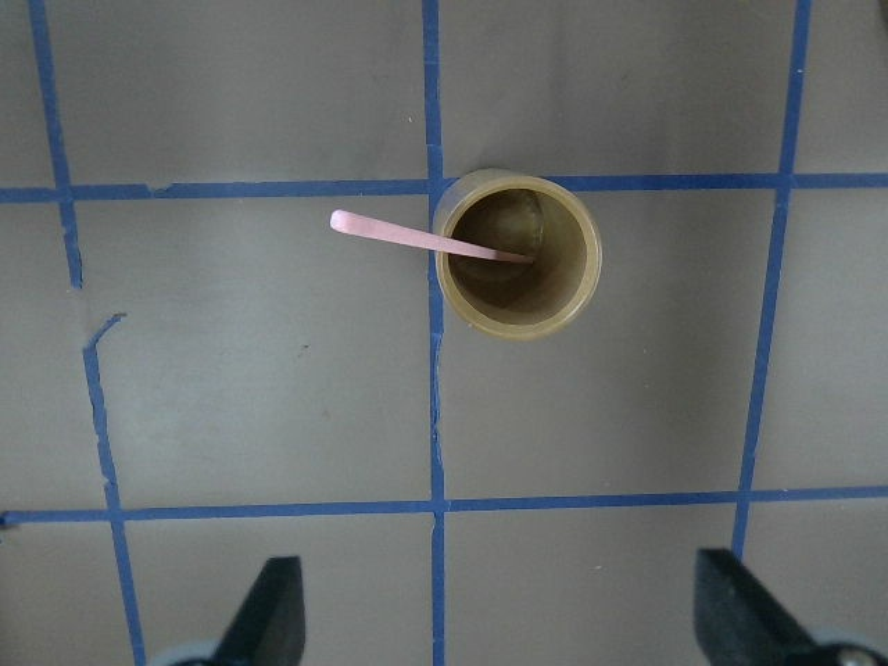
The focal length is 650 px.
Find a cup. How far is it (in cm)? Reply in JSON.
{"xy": [501, 208], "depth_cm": 42.2}
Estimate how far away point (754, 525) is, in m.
0.504
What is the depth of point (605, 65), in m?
0.409
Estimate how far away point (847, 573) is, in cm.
52.0
